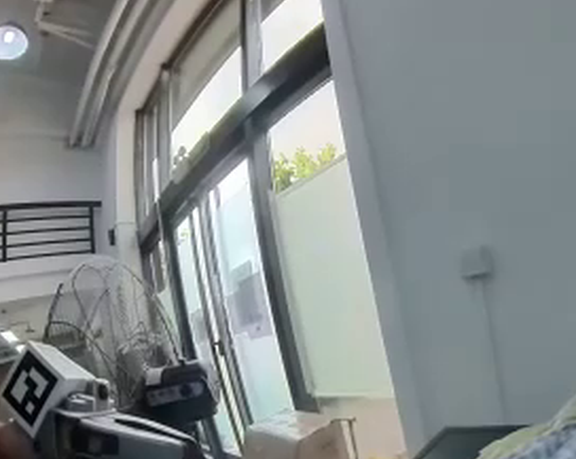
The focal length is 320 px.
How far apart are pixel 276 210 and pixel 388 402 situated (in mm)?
1353

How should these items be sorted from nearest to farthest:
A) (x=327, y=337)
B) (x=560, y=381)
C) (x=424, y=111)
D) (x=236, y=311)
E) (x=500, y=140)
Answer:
1. (x=560, y=381)
2. (x=500, y=140)
3. (x=424, y=111)
4. (x=327, y=337)
5. (x=236, y=311)

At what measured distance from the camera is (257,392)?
224.7 cm

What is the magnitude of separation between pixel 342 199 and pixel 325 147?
345 mm

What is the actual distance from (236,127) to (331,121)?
2.764 ft

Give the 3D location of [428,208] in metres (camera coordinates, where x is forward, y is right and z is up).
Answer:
(0.945, 0.418, 0.083)

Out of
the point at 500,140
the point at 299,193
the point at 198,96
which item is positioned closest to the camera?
the point at 500,140

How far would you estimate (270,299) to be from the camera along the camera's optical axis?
204.4 cm

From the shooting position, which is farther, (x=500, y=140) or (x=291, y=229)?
(x=291, y=229)

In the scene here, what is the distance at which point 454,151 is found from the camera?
898mm

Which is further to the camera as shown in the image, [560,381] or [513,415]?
[513,415]

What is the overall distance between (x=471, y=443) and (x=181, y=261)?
3.221m

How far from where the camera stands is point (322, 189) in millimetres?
1817

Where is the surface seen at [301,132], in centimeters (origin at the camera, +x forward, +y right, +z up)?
(202.9, 6.4, 57.7)

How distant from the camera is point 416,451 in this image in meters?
0.852

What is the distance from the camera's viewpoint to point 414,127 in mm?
1021

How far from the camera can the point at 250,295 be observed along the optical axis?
7.522 ft

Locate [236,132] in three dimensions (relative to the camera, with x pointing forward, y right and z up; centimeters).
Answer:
(245.2, -37.4, 68.1)

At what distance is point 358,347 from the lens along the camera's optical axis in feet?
4.937

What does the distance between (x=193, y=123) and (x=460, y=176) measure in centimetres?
291.4

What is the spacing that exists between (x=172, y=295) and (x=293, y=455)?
2.463m

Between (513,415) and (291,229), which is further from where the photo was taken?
(291,229)

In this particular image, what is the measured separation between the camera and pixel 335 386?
1630mm
